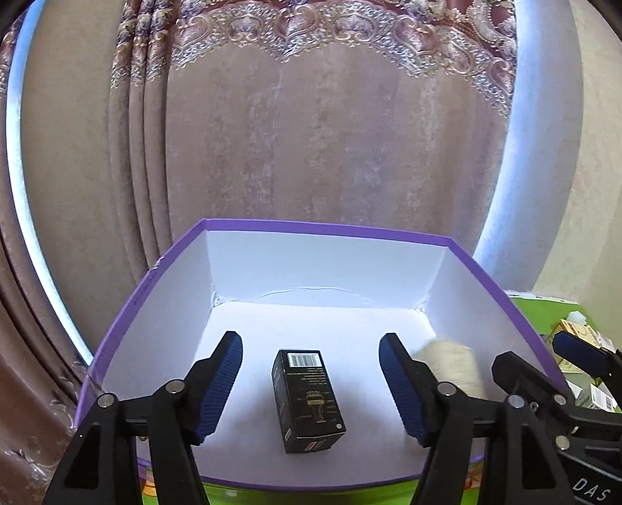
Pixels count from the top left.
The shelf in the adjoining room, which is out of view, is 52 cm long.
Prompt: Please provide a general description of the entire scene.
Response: A white open container with purple edging stands on a bright green surface, holding a small black box and a cream-coloured rounded object. Black gripper jaws with dark blue pads extend into view from the bottom of the photo. Draped, decorated curtains and a pale wall are visible in the background.

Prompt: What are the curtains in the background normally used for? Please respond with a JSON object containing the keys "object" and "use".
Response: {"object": "curtains", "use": "covering a window to block light and provide privacy"}

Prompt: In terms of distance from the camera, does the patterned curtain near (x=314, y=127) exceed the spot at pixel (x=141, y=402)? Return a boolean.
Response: True

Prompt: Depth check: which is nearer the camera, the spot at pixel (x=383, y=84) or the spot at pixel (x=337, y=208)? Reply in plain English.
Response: That would be the spot at pixel (x=383, y=84).

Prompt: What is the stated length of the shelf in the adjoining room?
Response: The shelf in the adjoining room is stated to be 52 cm long.

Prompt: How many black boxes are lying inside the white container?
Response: One black box

